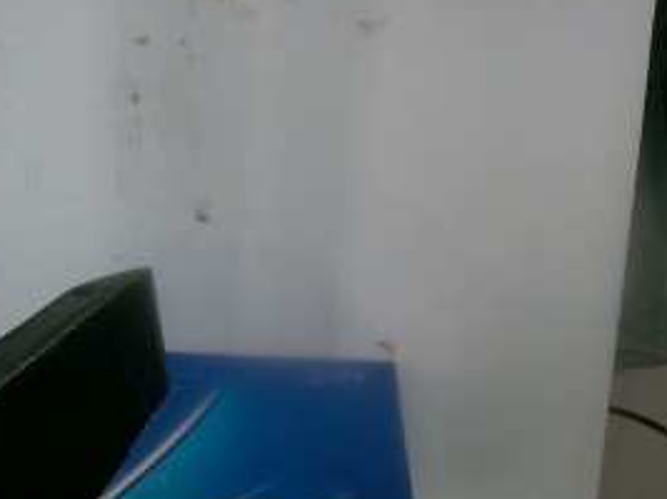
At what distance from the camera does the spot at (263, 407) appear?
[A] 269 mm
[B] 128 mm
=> [A] 269 mm
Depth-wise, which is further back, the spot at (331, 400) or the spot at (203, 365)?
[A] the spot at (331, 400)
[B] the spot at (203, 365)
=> [B] the spot at (203, 365)
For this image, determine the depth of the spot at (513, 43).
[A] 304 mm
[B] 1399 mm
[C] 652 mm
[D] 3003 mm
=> [A] 304 mm
